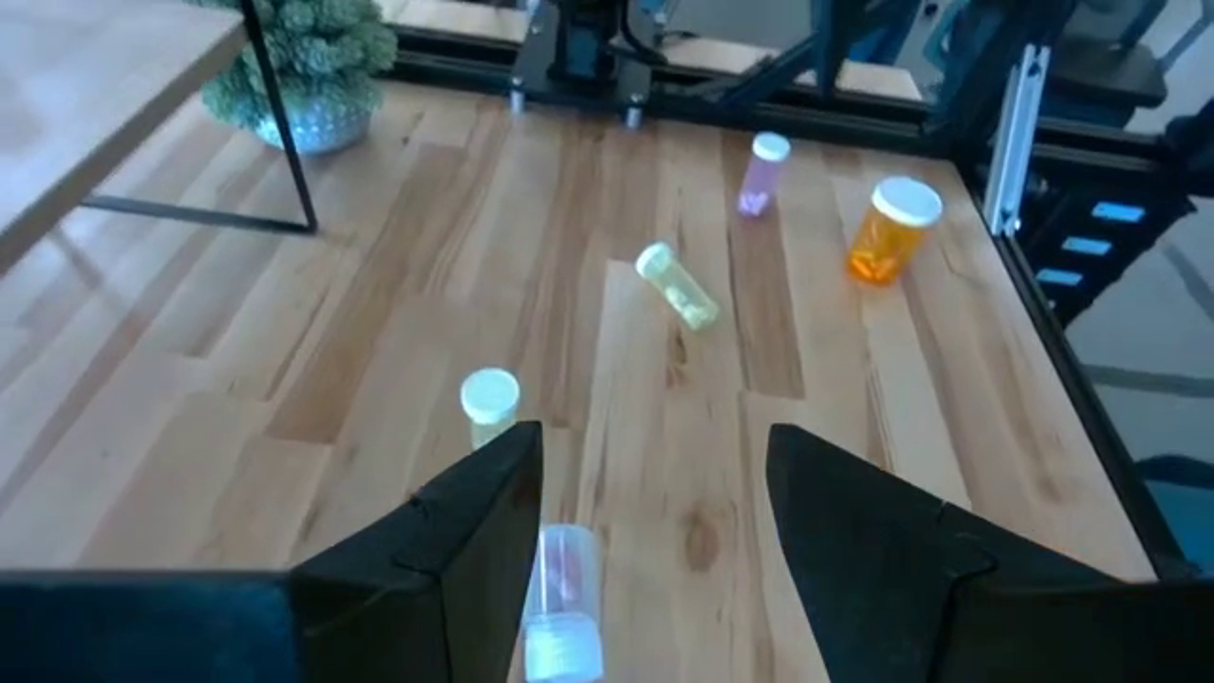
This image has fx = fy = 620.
Turn this picture upside down. Is the orange bottle @ (907, 205) then on the right or left of the ribbed white cap @ (562, 646)? -> left
Suppose the orange bottle @ (907, 205) moved straight down the image without any sideways drift. Would it end up in the left half of the frame? -> no
Were both items moved onto the same ray from the camera without changing their distances, which would be the occluded one, the ribbed white cap @ (562, 646) or the yellow-green bottle @ (659, 266)? -> the yellow-green bottle
